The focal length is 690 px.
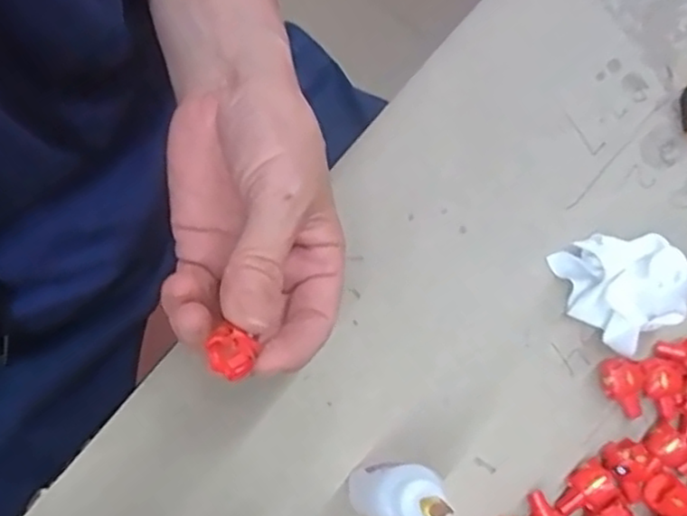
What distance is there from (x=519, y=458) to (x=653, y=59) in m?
0.205

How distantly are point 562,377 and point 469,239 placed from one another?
0.244 feet

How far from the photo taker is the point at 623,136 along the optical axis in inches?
13.25

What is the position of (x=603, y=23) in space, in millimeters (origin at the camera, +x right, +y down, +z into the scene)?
(129, -116, 348)

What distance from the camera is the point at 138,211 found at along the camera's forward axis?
39.4 centimetres

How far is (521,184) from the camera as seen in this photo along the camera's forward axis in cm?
32.8

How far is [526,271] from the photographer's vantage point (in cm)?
32.0

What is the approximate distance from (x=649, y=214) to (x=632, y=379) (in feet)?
0.262

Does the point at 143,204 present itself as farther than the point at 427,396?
Yes

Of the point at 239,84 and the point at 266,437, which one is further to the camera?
the point at 266,437

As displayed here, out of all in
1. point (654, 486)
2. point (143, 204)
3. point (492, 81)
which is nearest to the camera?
point (654, 486)

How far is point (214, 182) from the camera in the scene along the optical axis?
0.273 metres

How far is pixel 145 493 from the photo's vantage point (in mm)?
287

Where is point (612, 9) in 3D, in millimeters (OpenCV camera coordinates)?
(134, -124, 349)

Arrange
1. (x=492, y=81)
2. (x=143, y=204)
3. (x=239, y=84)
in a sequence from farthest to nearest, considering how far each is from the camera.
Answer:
(x=143, y=204)
(x=492, y=81)
(x=239, y=84)

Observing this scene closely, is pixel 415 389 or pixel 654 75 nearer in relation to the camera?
pixel 415 389

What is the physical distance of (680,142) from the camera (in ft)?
1.103

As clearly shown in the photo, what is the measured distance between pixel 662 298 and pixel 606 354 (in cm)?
3.5

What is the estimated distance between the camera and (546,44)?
34.4cm

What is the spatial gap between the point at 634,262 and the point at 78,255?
0.288 meters

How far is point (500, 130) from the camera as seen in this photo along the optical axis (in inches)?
13.07

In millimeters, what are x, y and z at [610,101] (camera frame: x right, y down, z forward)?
(130, -76, 341)

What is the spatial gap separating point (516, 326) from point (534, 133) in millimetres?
94
